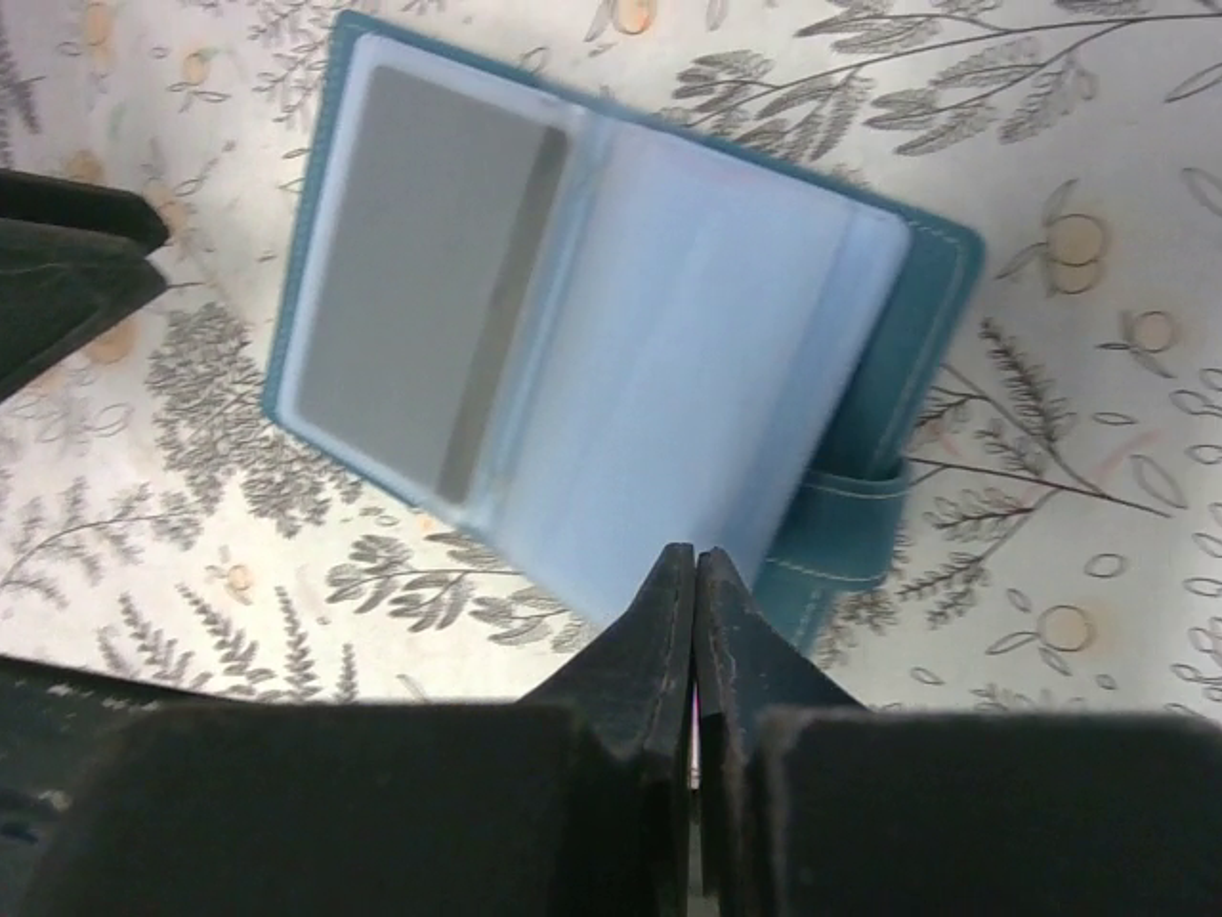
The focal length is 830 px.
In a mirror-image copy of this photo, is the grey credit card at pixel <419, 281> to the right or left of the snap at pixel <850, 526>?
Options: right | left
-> right
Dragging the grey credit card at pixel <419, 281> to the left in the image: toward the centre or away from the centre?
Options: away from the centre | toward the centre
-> away from the centre
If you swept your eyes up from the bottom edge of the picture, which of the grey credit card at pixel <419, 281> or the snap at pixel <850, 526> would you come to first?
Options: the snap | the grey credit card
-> the snap
